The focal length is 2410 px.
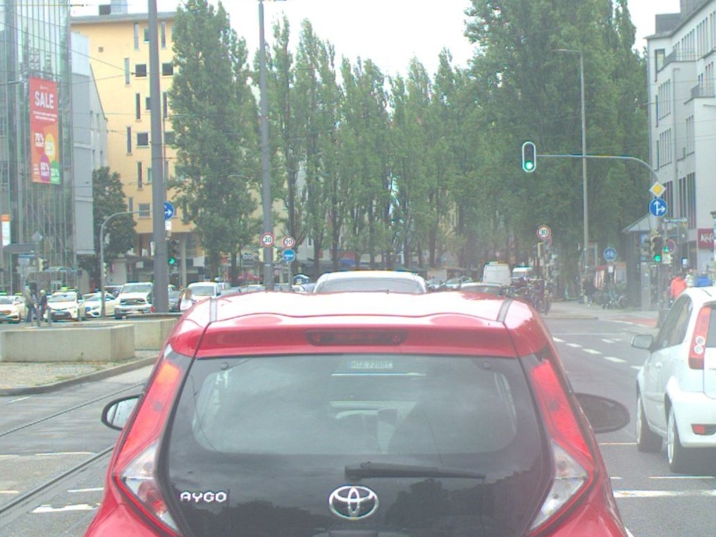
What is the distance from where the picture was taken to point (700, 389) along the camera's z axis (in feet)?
59.4

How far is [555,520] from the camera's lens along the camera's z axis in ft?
21.3

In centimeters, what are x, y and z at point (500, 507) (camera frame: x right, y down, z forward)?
(38, 64, 648)

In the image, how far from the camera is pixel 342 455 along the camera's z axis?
6.55m

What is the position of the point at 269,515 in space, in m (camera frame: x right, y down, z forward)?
(-0.24, 0.67, 6.58)

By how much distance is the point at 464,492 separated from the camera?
21.4ft

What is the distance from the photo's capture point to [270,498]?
6.49 metres

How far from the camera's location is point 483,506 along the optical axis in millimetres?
6450

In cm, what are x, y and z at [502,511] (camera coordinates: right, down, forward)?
(39, 65, 653)

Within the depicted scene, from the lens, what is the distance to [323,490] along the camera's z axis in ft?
21.5

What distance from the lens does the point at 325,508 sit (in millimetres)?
6519

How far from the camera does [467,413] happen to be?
21.2ft
